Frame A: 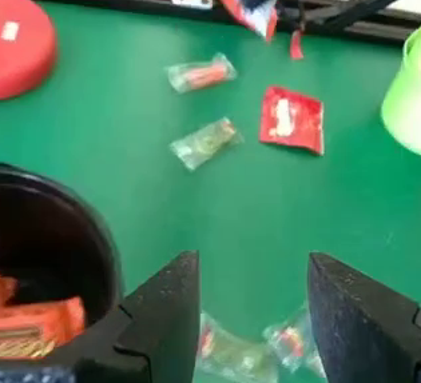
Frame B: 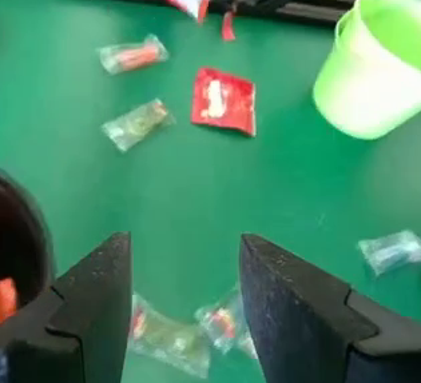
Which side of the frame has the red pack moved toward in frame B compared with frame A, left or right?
left

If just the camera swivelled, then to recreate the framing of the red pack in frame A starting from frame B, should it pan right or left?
left

